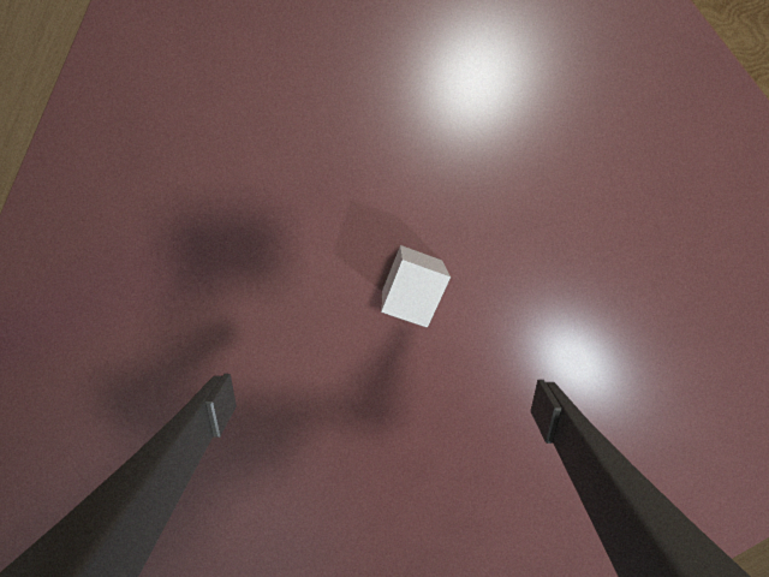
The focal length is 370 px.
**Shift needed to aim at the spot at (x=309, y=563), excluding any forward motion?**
7.5 centimeters to the left; 31.6 centimeters down

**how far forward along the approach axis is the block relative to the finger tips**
10.7 centimeters

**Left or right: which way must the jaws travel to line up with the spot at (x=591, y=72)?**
Right

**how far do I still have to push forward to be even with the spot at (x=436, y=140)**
14.5 centimeters

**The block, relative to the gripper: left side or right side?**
Right

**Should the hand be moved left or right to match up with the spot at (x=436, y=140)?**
Right

